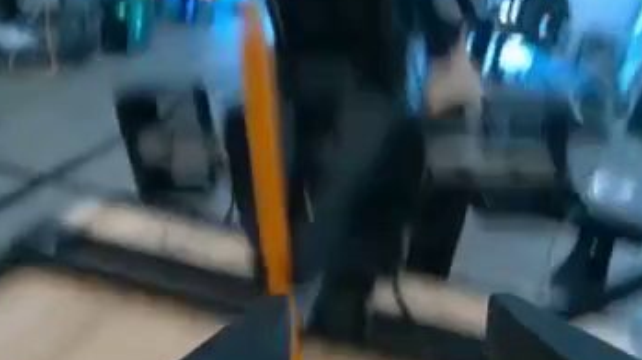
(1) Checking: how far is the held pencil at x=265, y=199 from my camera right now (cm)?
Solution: approx. 17.3 centimetres
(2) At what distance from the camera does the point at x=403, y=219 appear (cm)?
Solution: approx. 22.9 centimetres
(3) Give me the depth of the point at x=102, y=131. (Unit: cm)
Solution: approx. 346.3 centimetres
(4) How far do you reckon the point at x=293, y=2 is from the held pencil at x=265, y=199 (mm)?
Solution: approx. 91 millimetres
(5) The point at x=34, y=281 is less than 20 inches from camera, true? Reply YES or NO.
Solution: NO
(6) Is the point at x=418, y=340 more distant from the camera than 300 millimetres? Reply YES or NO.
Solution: YES
